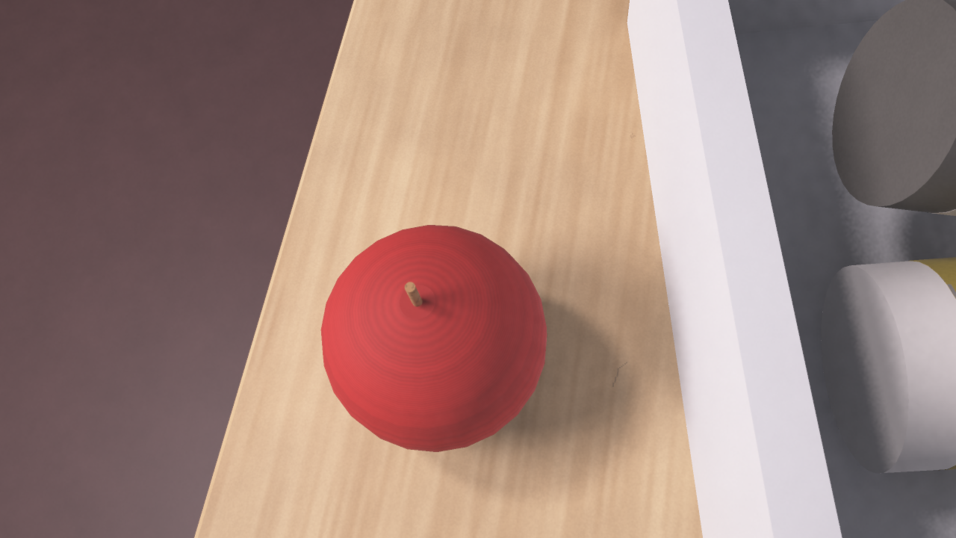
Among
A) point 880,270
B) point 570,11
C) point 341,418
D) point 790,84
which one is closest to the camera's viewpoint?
point 880,270

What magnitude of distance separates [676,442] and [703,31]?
114mm

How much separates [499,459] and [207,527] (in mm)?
89

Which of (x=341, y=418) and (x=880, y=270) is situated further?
(x=341, y=418)

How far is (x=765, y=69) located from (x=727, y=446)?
5.81 inches

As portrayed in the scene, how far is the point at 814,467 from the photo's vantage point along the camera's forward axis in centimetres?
15.0

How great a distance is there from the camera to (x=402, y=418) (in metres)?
0.19

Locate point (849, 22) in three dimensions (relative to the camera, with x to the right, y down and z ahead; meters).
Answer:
(0.130, -0.086, 0.271)

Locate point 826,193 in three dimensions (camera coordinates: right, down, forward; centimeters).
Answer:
(11.1, -2.4, 24.8)

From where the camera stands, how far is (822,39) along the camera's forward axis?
0.27 metres

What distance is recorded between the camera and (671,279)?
23.3 centimetres

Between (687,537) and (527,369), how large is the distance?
0.07 m

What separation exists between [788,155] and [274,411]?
184 millimetres

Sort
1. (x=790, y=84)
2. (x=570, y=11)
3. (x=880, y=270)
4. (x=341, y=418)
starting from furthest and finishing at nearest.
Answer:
(x=570, y=11)
(x=790, y=84)
(x=341, y=418)
(x=880, y=270)

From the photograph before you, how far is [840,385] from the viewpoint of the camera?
0.21 meters

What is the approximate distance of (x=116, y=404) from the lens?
1.08 meters

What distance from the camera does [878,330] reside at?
7.37 inches

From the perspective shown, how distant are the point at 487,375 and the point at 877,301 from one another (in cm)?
9.5

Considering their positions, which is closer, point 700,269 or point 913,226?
point 700,269

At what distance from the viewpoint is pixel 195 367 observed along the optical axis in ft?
3.57

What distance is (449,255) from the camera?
0.20m

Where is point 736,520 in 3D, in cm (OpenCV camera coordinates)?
(5.8, 5.6, 17.4)

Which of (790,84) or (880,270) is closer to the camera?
(880,270)
